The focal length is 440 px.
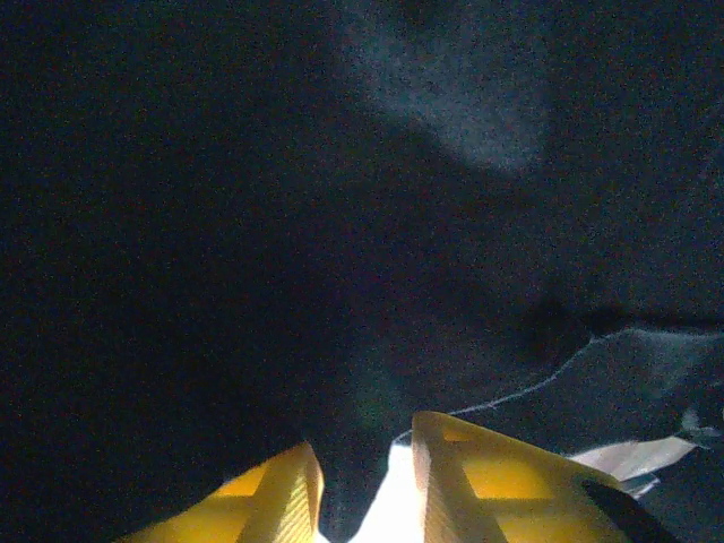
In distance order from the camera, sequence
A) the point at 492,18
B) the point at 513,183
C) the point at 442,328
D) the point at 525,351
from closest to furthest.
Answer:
the point at 492,18
the point at 513,183
the point at 442,328
the point at 525,351

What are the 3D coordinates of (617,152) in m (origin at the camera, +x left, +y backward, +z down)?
(-0.070, -0.119, -0.032)

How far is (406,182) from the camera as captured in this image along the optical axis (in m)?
0.092

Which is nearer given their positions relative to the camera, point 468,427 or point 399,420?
point 468,427

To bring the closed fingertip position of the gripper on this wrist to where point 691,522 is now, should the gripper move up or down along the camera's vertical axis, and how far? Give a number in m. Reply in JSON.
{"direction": "down", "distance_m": 0.342}

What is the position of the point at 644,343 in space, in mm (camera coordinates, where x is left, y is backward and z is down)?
(-145, -223, 37)

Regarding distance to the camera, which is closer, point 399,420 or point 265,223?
point 265,223

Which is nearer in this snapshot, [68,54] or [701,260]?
[68,54]

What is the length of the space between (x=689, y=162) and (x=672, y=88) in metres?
0.038

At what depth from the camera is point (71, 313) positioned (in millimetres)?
73

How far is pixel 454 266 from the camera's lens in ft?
0.380

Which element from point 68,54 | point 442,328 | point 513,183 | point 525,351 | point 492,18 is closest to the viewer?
point 68,54

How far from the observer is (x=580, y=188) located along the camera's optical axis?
0.121m

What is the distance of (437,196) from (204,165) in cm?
5.0

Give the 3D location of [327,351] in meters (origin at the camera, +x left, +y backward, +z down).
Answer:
(0.009, -0.111, 0.020)

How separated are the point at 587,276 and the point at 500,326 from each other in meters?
0.040

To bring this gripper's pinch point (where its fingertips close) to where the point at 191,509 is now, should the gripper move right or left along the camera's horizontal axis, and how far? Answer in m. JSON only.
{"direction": "left", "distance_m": 0.024}

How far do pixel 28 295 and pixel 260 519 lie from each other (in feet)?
0.165

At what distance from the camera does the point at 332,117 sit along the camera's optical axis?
76 millimetres

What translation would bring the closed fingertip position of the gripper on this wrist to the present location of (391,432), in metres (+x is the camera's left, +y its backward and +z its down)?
(-0.009, -0.057, 0.021)

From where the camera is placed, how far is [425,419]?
0.272 feet

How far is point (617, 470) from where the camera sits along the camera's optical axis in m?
0.454

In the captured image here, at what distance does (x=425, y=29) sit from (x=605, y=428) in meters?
0.289

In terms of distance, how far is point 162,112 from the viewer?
65 mm

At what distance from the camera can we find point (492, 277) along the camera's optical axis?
127mm

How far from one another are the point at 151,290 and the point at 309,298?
3.2 cm

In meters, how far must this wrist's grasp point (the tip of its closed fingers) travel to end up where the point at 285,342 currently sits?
0.028
